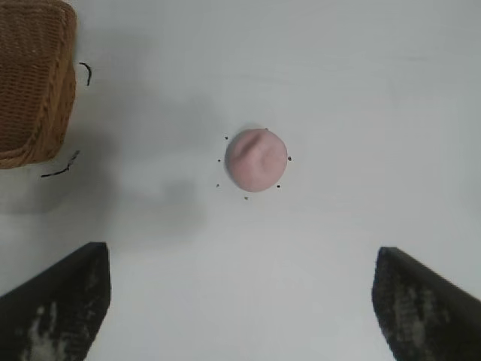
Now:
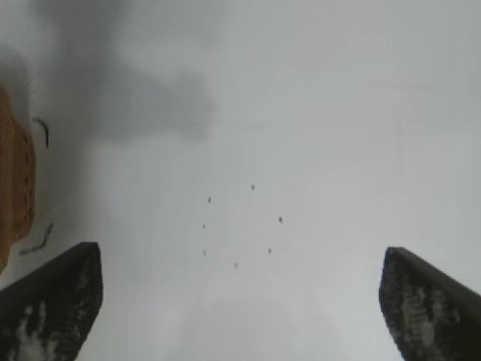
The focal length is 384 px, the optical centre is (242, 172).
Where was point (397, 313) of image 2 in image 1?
on the gripper
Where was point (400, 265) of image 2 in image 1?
on the gripper
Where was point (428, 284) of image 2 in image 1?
on the gripper
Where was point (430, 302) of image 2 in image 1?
on the gripper
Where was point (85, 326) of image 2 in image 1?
on the gripper
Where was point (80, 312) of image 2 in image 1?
on the gripper
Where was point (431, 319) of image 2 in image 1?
on the gripper
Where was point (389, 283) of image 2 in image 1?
on the gripper
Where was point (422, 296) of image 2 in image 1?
on the gripper
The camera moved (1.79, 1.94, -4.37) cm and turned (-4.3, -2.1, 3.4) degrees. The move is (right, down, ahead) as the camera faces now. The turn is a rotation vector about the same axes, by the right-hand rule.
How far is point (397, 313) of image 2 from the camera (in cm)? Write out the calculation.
In image 1: it moves with the camera, so can't triangulate
Depth ≈ 11.2 cm
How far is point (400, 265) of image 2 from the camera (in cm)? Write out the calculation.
In image 1: it moves with the camera, so can't triangulate
Depth ≈ 10.9 cm
